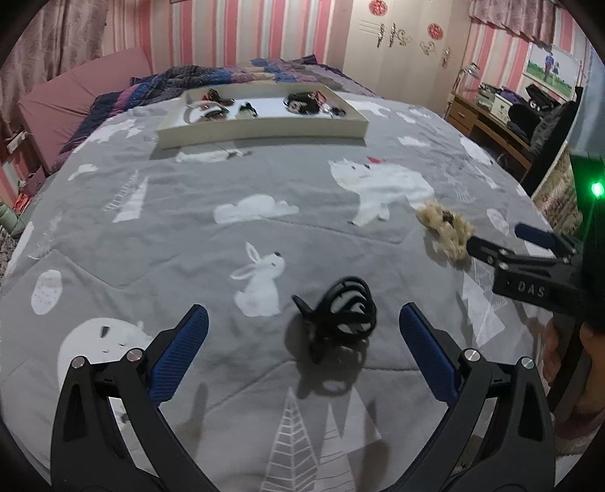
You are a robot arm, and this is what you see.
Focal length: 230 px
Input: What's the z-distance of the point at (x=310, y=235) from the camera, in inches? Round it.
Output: 8 in
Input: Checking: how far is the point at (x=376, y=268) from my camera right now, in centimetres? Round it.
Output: 19 cm
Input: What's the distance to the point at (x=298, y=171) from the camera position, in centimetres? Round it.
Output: 27 cm
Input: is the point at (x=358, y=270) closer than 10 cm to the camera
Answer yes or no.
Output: No
